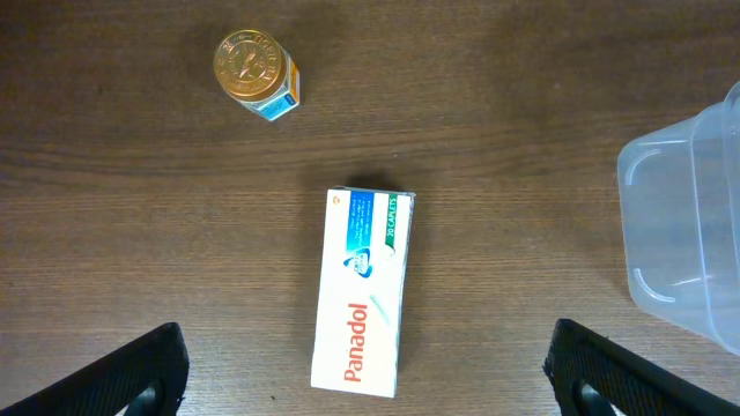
Along the approach direction, how far is the white-and-blue Panadol box at x=368, y=214 past the fingertips? Reply in plain English.
Moving straight along its axis, the tool tip reaches the level of the white-and-blue Panadol box at x=368, y=214 after 128 millimetres.

alignment move for the gold lid at x=248, y=59? Reply in plain English.
Lining the jaws up with the gold lid at x=248, y=59 requires a translation of 68 millimetres to the left and 56 millimetres up.

remaining fingertip advance to the gold lid at x=248, y=59? Reply in plain English.
Looking down the gripper's axis, the fingertips are behind the gold lid at x=248, y=59 by 152 millimetres.

